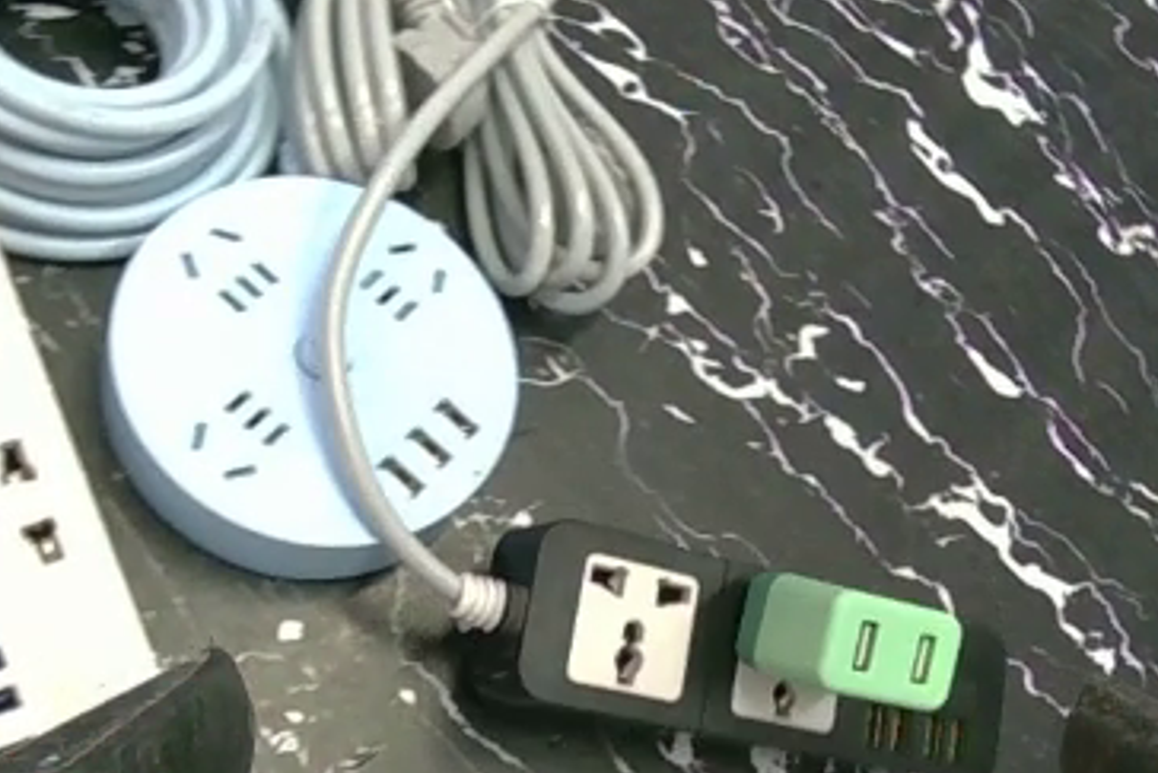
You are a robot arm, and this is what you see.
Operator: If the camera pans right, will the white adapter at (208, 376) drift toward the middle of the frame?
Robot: no
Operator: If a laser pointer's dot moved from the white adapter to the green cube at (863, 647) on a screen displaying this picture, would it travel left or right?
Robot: right
